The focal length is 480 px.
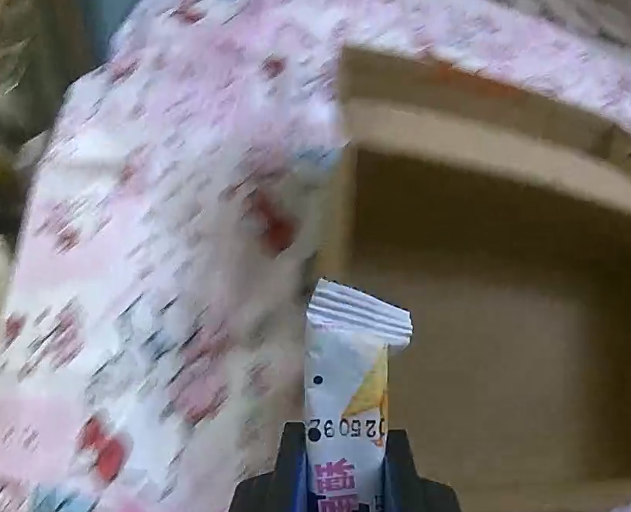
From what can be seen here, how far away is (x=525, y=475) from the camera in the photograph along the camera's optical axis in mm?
280

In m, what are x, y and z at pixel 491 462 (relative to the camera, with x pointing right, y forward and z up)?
(0.118, 0.283, -0.137)

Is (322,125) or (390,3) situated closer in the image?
(322,125)

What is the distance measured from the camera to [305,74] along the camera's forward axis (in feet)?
1.627

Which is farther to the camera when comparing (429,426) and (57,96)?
(57,96)

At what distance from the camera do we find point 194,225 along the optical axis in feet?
1.196

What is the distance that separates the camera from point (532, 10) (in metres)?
0.798

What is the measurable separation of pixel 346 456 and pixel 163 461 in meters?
0.199

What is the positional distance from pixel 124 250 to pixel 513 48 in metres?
0.634

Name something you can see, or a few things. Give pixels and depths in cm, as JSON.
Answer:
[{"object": "open cardboard box", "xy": [534, 321], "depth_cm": 33.2}]

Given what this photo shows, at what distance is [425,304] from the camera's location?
0.325 m

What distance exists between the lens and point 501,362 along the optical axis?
0.315 metres

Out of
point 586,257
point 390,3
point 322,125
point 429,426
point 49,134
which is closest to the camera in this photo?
point 429,426

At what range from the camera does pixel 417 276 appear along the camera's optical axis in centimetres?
33.3

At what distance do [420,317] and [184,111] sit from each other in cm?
29.3

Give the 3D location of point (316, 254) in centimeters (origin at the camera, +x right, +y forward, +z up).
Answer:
(0.1, 36.9, 0.1)

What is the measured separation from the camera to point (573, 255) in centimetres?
33.3

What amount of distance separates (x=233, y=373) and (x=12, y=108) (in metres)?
0.496
